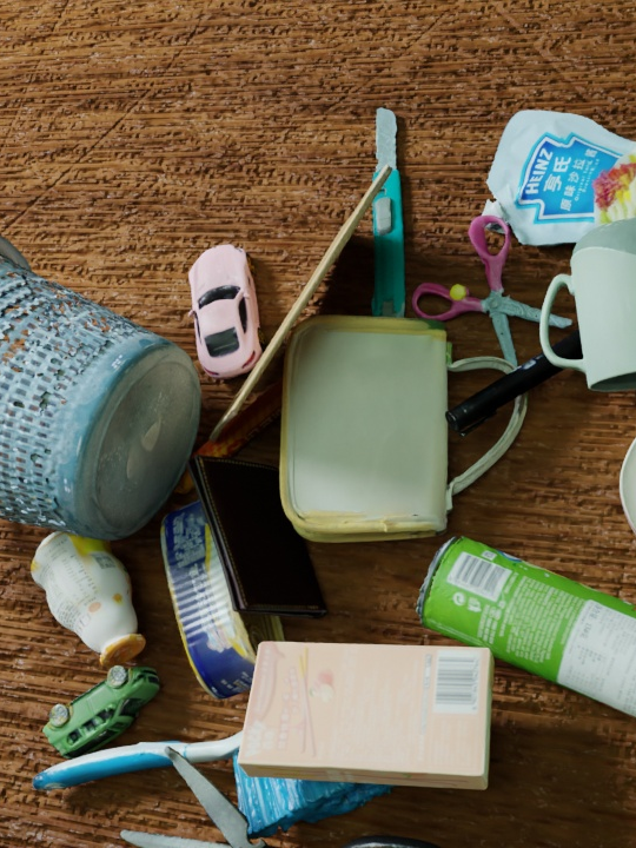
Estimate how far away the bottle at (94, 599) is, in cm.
81.8
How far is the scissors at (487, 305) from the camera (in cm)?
82.2
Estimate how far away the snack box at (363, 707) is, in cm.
69.3
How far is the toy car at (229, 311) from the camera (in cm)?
88.2
